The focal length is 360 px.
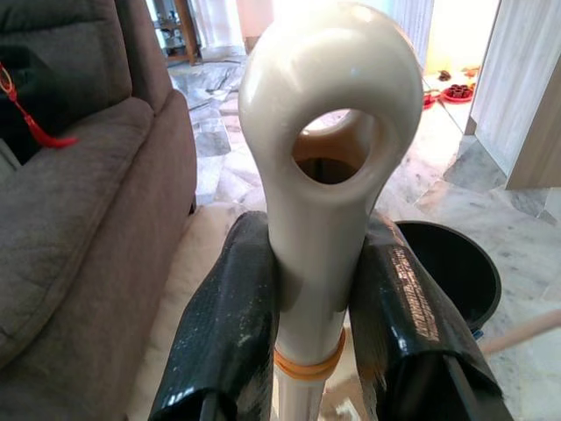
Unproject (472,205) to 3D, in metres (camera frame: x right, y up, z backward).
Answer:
(0.647, 0.009, -1.208)

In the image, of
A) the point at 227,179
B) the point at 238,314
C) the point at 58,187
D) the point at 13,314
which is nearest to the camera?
the point at 238,314

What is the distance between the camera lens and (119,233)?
2.312 ft

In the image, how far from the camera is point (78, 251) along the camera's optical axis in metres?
0.552

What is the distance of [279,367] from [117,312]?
0.657 metres

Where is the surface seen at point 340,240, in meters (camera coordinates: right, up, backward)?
(0.011, -0.006, -0.069)

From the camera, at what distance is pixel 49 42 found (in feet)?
2.642

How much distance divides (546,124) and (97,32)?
1.281 meters

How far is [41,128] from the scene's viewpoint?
0.741 m

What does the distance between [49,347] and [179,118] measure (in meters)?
0.724

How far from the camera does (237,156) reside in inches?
62.42

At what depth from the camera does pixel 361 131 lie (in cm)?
6.8

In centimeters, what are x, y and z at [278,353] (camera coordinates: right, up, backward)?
(-0.2, -4.3, -10.5)

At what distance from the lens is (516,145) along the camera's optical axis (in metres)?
1.168

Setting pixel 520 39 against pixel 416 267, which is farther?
pixel 520 39

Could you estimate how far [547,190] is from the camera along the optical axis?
122.4cm

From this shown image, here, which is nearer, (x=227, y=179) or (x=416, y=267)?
(x=416, y=267)

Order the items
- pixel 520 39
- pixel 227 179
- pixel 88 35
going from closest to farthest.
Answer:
pixel 88 35 → pixel 520 39 → pixel 227 179

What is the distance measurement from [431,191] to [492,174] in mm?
252

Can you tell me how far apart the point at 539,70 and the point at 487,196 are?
41.5cm

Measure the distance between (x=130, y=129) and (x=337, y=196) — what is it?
0.870 m

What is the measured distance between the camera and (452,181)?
4.307 feet

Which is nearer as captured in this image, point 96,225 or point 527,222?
point 96,225
